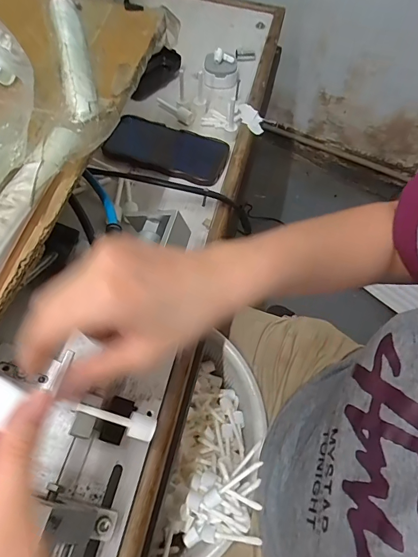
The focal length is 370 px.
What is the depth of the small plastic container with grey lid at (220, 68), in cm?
59.9
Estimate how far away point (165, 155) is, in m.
0.52
